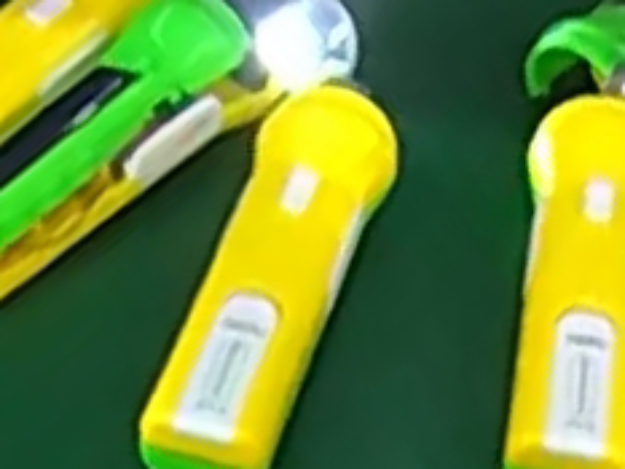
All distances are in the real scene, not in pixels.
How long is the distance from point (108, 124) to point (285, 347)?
0.123 meters

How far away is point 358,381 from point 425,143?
11.7 cm

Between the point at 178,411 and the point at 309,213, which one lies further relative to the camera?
the point at 309,213

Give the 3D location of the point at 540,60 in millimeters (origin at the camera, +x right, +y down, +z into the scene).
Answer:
(96, -73, 722)

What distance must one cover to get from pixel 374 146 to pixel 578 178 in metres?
0.077

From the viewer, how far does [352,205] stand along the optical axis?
2.034 feet

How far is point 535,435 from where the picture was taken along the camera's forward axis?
21.68 inches

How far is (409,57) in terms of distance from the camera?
0.743m

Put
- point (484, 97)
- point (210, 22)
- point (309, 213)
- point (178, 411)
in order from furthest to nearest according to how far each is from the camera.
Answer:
point (484, 97) → point (210, 22) → point (309, 213) → point (178, 411)

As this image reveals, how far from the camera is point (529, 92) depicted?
2.386 feet

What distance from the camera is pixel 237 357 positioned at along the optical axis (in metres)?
0.559

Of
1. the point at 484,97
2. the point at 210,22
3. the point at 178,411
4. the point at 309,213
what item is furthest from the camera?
the point at 484,97

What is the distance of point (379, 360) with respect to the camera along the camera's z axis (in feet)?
2.160

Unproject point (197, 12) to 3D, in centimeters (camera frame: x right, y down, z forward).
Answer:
(-4.5, -8.6, 67.0)

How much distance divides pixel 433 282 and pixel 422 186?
1.73 inches

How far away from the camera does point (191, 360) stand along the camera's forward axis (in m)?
0.556

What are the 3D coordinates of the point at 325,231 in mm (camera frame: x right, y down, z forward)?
(5, -1, 607)

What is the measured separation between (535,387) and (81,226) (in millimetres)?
181

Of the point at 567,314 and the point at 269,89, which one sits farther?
the point at 269,89

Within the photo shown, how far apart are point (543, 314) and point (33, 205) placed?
18.6 centimetres

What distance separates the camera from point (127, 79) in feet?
2.178

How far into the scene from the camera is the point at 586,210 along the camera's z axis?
0.618 m

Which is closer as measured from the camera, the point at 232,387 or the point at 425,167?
the point at 232,387
